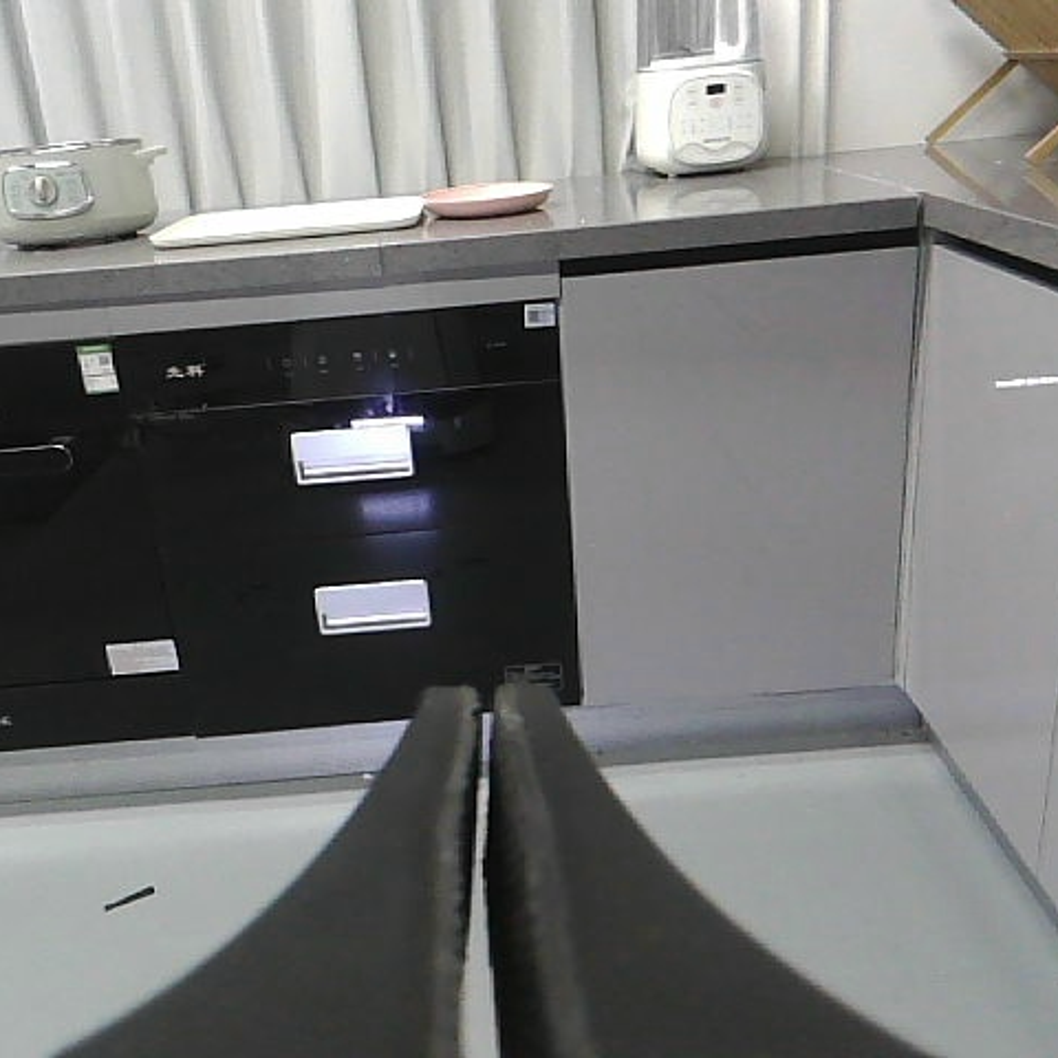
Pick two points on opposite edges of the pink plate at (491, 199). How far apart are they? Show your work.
Real size ~ 17.1 cm
Endpoints: (426, 203), (547, 197)
Size in the image = sqrt((547 - 426)**2 + (203 - 197)**2) = 121 px
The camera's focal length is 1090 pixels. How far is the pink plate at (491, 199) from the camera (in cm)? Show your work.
Depth = focal length * real size / size in the image = 1090 * 17.1 / 121 = 154.0 cm
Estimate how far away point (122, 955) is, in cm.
141.4
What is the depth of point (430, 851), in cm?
8.3
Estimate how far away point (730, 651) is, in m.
1.631
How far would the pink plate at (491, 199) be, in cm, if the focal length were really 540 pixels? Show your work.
Depth = focal length * real size / size in the image = 540 * 17.1 / 121 = 76.3 cm
